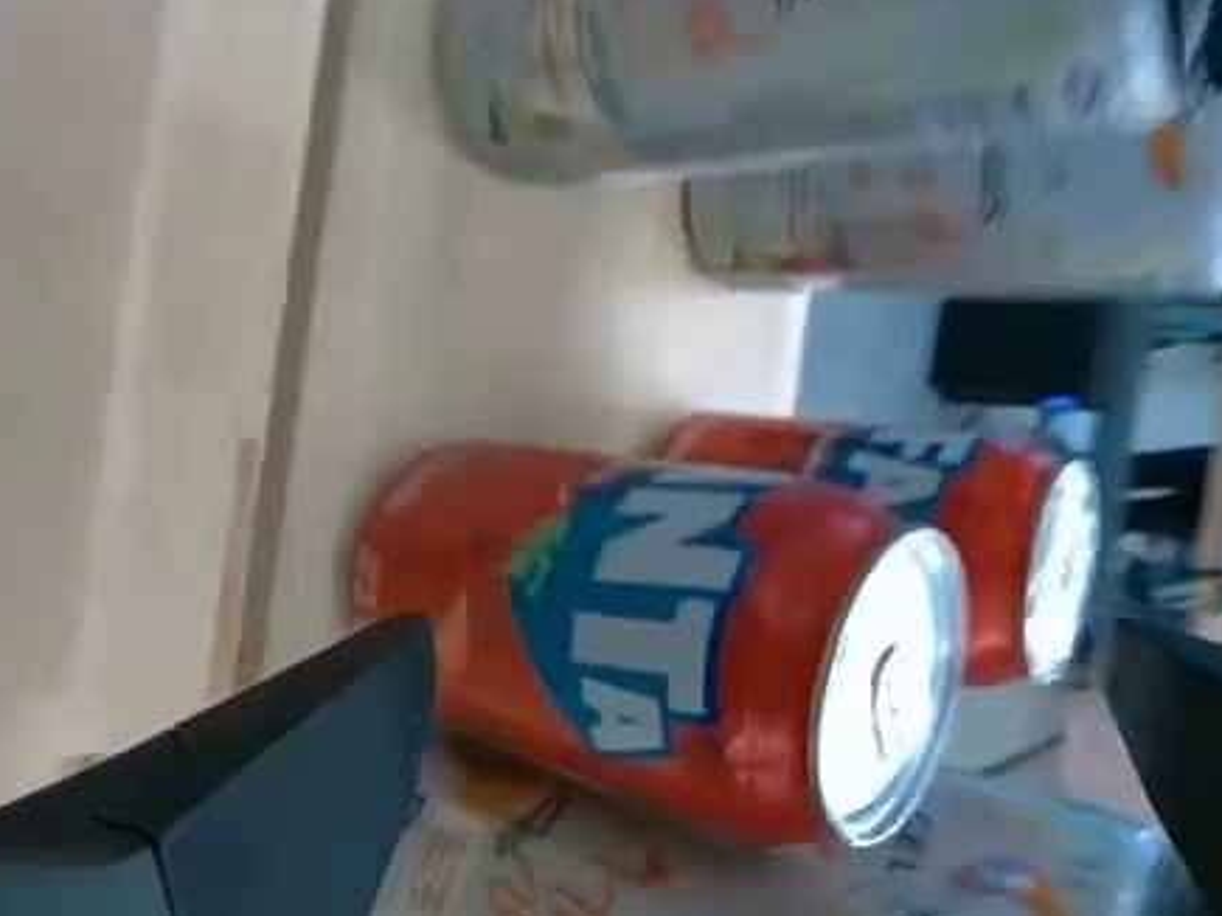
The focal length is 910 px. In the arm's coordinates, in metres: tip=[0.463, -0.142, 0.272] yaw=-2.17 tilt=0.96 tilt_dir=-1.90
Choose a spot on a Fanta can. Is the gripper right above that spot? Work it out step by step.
Fanta can: pixel (692, 650)
Where the gripper would land: (3, 479)
Gap right in the picture: about 0.019 m
Gap up in the picture: about -0.011 m
Picture right, in the arm's axes = (cos(yaw), sin(yaw)) = (cos(-2.17), sin(-2.17)) = (-0.564, -0.826)
Picture up, in the arm's axes = (-sin(yaw), cos(yaw)) = (0.826, -0.564)
Move = gap right * picture right + gap up * picture up = 0.019 * (-0.564, -0.826) + (-0.011) * (0.826, -0.564) = (-0.020, -0.009) m
Goal = tip + move = (0.463, -0.142) + (-0.020, -0.009) = (0.443, -0.151) m
Length of the move = sqrt((-0.020)^2 + (-0.009)^2) = 0.022 m
Lined up (within 0.02 m)? 0.022 >= 0.02, so no
